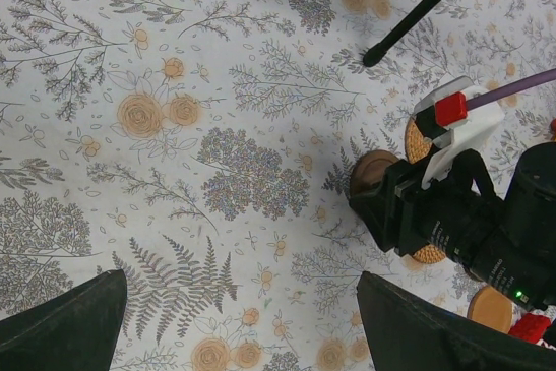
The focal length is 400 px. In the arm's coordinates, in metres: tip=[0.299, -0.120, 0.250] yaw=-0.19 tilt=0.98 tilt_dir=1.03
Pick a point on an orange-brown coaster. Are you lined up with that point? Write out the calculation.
Orange-brown coaster: at (418, 148)
Going straight down, the gripper lands at: (128, 256)
Offset right in the image ≈ 0.345 m
Offset up in the image ≈ 0.129 m
Image right, in the arm's axes = (cos(yaw), sin(yaw)) = (cos(-0.19), sin(-0.19)) = (0.982, -0.189)
Image up, in the arm's axes = (-sin(yaw), cos(yaw)) = (0.189, 0.982)
Move = offset right × image right + offset up × image up = 0.345 × (0.982, -0.189) + 0.129 × (0.189, 0.982) = (0.363, 0.061) m
Target = tip + move = (0.299, -0.120) + (0.363, 0.061) = (0.662, -0.059) m
Distance to move = √(0.363² + 0.061²) = 0.368 m
Lined up (within 0.02 m)? 0.368 ≥ 0.02, so no
